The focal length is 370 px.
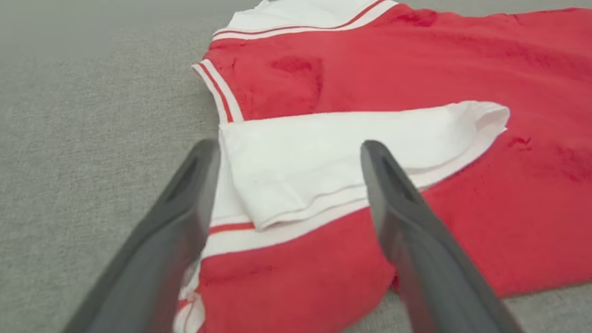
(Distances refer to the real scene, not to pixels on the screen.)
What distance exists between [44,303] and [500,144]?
22.2 centimetres

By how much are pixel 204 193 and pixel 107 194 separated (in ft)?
0.40

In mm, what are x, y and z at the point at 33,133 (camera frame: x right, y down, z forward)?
(-155, -20, 217)

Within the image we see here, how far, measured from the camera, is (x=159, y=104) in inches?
9.20

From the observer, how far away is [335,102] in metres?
0.22

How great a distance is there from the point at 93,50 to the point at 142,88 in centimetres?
8.4

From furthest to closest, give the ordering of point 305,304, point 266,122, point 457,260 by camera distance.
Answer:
point 266,122 > point 305,304 > point 457,260

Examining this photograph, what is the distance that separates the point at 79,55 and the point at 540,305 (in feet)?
1.09

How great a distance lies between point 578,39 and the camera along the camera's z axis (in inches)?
10.83

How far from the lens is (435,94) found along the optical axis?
22.9cm

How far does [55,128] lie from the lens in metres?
0.22

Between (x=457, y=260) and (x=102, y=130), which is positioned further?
(x=102, y=130)

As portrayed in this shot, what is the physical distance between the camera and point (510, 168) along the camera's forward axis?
185mm

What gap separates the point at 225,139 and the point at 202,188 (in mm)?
101

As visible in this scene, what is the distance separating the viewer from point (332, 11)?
31.0 cm

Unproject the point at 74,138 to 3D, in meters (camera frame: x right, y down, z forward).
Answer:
(-0.128, -0.016, 0.214)

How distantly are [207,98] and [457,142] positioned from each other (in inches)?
5.91

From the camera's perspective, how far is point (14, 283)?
6.20 inches

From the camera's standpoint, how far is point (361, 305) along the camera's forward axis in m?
0.14

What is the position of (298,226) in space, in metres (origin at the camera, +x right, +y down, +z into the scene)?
(0.001, 0.025, 0.157)

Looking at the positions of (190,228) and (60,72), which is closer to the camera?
(190,228)

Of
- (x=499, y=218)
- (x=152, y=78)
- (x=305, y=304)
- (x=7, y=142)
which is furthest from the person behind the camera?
(x=152, y=78)

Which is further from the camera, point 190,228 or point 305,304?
point 305,304
